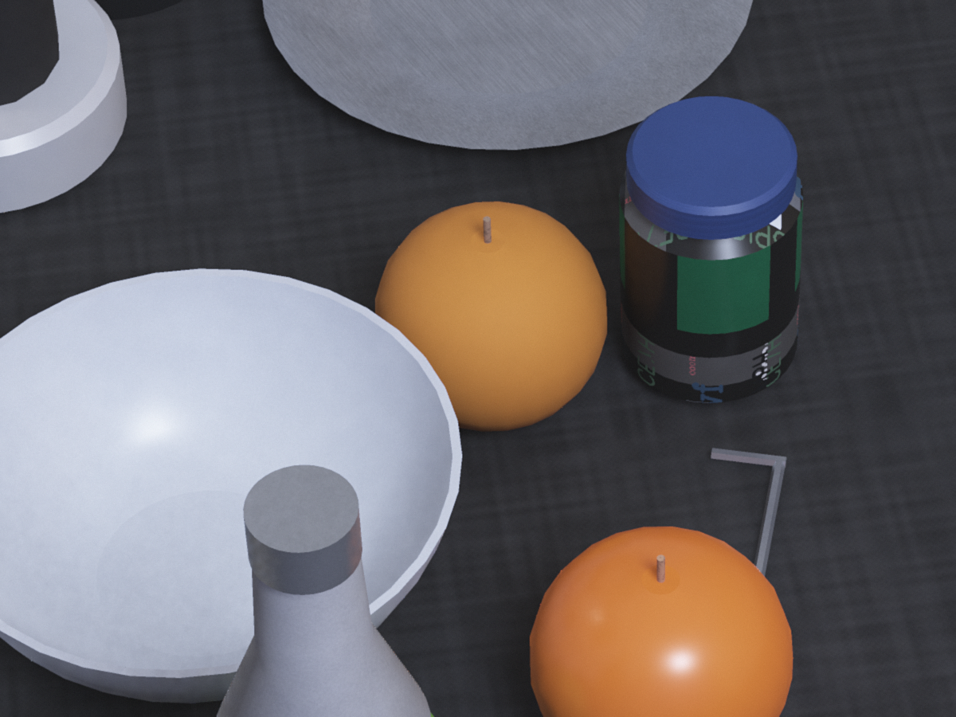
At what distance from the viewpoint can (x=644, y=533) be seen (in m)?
1.247

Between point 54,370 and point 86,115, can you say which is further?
point 86,115

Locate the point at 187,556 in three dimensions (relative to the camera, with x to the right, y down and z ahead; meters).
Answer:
(-0.096, 0.065, 1.332)

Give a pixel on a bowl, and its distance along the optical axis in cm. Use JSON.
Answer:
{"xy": [177, 460], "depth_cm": 135.7}

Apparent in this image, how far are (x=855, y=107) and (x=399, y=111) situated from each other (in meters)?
0.166

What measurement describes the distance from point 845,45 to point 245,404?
28.6 centimetres

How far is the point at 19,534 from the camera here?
132.4cm

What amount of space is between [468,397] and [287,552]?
0.302 m

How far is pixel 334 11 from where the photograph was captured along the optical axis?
4.928 ft

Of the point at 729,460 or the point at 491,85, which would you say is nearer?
the point at 729,460

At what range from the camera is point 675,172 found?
4.321 feet

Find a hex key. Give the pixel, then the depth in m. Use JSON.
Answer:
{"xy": [770, 498], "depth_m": 1.341}

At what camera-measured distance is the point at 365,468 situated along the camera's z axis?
1337mm

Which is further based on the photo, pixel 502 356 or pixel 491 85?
pixel 491 85

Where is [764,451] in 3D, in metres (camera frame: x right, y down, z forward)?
(0.096, 0.031, 1.360)

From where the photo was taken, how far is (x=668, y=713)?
3.989 ft

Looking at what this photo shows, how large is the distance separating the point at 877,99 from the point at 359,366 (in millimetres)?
250

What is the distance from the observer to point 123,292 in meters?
1.343

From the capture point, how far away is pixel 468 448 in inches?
53.77
